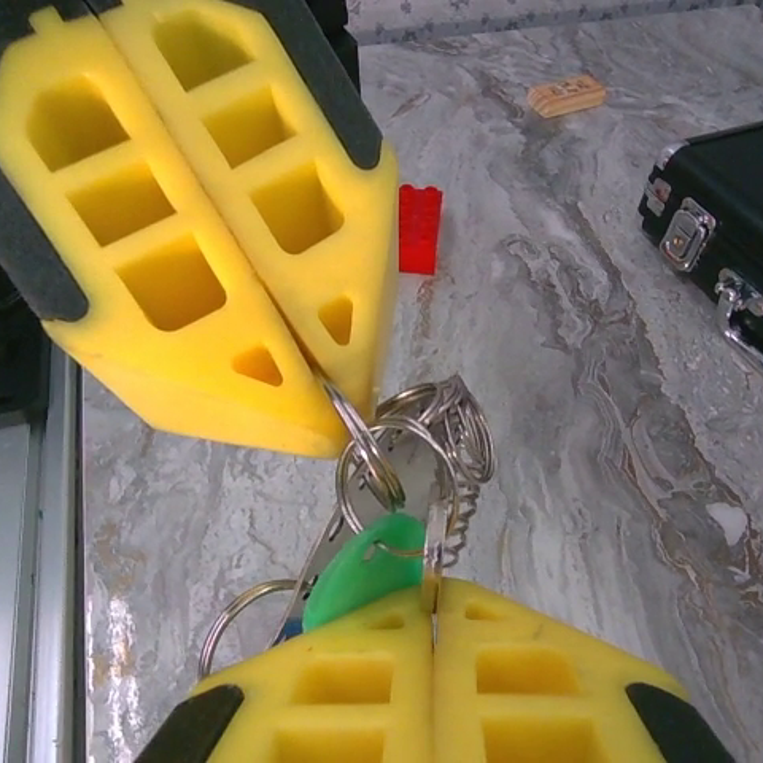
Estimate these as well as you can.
Input: Left/right offset of the green key with respect to the end effector, in centimeters?
Output: left: 1.0
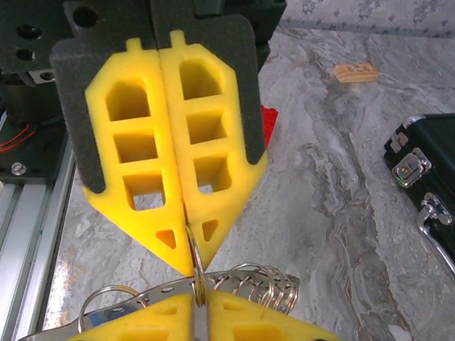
Input: Left/right offset of the black case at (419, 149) with respect to the end effector, in centimeters?
Output: right: 23.0
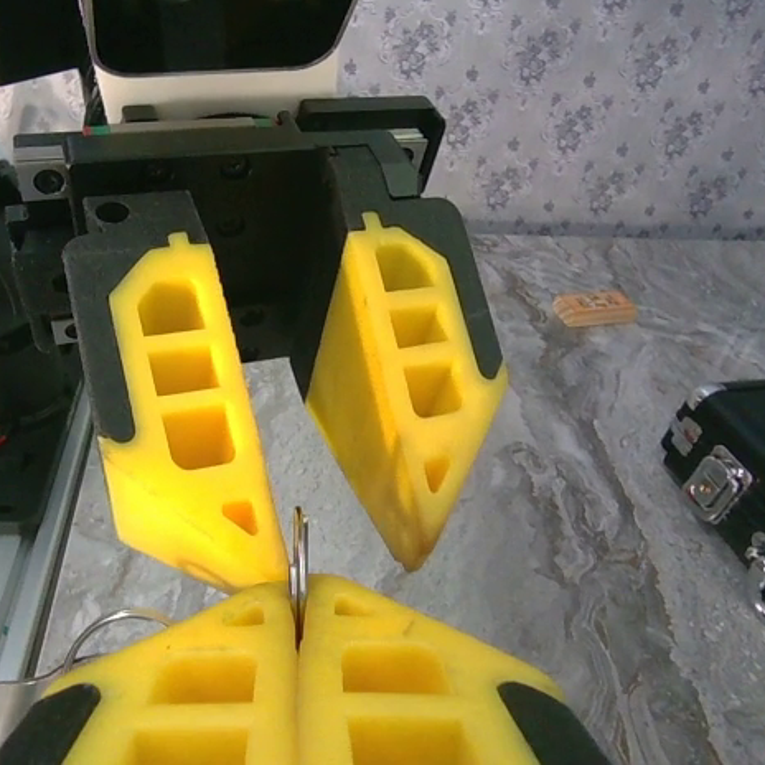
Input: Left/right offset of the black case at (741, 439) with respect to the end effector, in centimeters?
Output: right: 24.2
